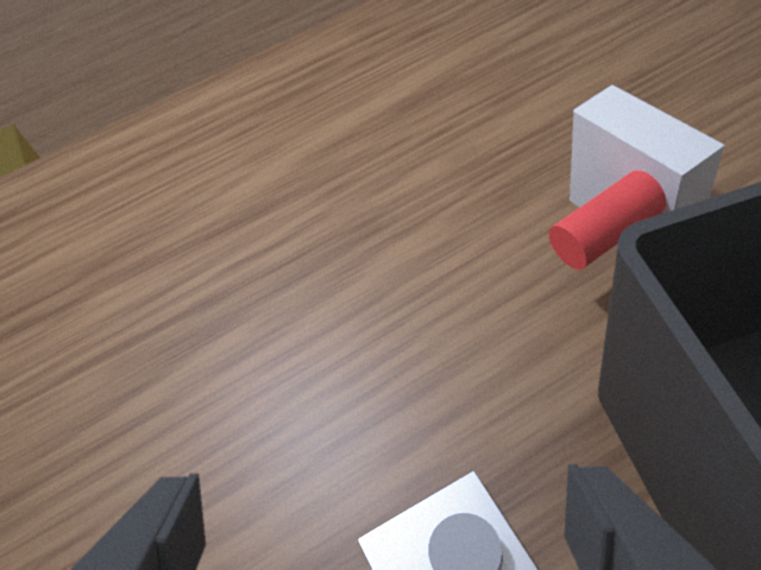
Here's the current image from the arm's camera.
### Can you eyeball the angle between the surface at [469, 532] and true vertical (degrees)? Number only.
90

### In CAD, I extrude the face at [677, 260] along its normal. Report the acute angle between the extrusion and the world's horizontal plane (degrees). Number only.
0

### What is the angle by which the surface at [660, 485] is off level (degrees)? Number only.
90

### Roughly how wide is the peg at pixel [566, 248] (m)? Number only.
0.028

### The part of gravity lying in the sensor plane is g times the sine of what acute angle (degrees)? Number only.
39

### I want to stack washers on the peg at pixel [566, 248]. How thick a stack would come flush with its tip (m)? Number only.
0.058

